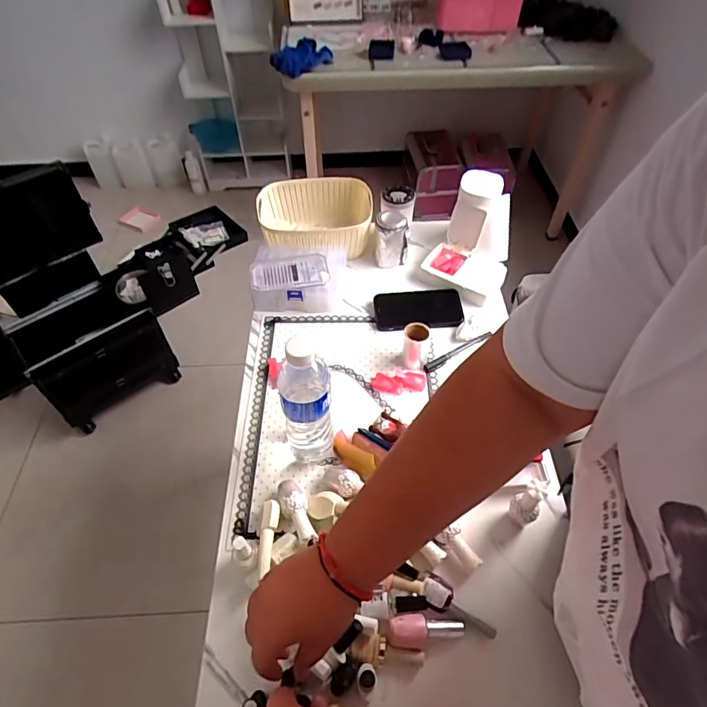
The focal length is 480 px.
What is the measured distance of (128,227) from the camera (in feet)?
6.838

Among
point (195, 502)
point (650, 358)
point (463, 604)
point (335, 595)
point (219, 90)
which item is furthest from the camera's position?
point (219, 90)

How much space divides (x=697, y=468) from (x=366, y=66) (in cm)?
167.9

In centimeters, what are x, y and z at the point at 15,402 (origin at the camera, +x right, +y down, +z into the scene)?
(-105.2, 15.3, 150.5)

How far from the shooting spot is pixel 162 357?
60.41 inches

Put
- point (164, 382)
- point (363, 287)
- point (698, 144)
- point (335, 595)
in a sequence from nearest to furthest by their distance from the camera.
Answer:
point (698, 144), point (335, 595), point (363, 287), point (164, 382)

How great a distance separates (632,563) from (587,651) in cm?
10.1

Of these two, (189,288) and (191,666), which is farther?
(189,288)

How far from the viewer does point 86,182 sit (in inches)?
87.68

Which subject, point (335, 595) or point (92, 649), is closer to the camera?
point (335, 595)

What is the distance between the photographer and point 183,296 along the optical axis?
1.441 meters

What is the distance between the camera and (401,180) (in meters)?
2.526

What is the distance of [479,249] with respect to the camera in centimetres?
90.6

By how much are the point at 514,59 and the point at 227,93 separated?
3.910 feet

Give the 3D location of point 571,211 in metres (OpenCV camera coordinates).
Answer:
(0.880, -0.574, 1.955)

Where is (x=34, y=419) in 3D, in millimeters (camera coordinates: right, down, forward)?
(-971, 201, 1470)

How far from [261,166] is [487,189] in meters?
1.690

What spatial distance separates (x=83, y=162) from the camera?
217.8 cm

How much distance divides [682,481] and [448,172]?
2037 mm

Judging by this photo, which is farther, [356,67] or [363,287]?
[356,67]

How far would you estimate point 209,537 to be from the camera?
127.5 centimetres

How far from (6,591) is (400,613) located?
1.261 meters

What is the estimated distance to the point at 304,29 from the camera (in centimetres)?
167.1
